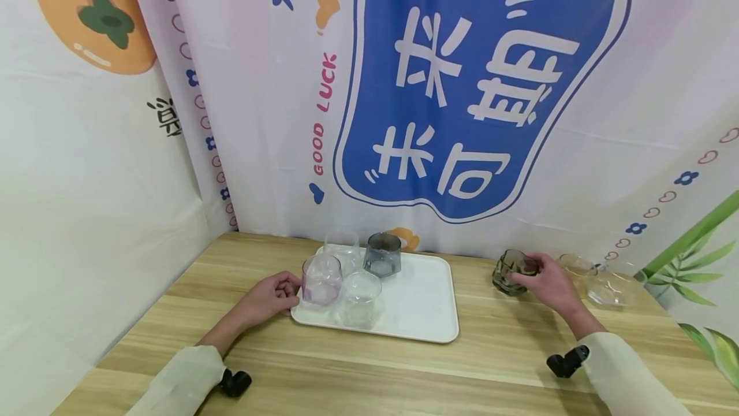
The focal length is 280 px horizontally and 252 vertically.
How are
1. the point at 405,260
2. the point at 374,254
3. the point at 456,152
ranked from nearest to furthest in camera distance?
1. the point at 456,152
2. the point at 374,254
3. the point at 405,260

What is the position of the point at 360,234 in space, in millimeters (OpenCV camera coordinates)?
(-41, 66, 654)

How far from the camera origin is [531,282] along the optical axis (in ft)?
1.662

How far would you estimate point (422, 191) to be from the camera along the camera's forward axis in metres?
0.591

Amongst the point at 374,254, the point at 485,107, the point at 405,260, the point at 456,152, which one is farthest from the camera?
the point at 405,260

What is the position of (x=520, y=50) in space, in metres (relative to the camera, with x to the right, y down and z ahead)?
(0.188, -0.233, 0.367)

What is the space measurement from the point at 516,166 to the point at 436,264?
0.928 feet

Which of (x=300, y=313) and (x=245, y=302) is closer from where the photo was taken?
(x=245, y=302)

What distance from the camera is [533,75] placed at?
1.284ft

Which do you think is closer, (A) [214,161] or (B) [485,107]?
(B) [485,107]

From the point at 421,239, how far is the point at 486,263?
6.44 inches

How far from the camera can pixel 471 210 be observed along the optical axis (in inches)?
23.49

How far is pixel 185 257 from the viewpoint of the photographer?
0.573 metres

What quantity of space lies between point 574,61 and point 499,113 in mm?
132

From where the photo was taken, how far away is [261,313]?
1.469 feet

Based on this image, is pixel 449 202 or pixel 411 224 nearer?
pixel 449 202

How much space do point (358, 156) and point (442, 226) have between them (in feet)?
0.875

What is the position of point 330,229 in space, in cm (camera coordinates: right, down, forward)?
(-11.5, 5.4, 66.0)

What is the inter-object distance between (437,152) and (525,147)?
158 millimetres

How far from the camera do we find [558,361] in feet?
1.378

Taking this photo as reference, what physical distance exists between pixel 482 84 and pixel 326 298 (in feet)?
1.569

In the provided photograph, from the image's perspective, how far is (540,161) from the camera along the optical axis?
516 millimetres

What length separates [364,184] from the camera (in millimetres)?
567
